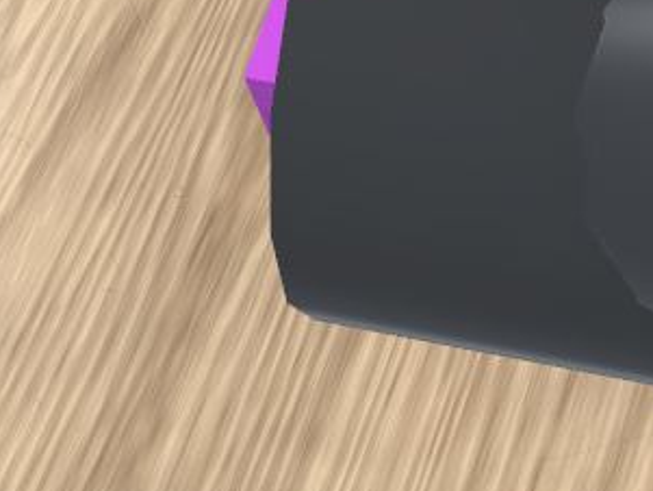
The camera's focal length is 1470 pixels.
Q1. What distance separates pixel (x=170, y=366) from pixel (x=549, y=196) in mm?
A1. 287 mm

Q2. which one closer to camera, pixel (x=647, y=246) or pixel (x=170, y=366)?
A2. pixel (x=647, y=246)

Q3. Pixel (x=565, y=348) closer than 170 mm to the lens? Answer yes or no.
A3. no

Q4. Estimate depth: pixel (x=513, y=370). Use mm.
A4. 490 mm

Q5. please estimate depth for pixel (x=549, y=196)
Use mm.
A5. 245 mm

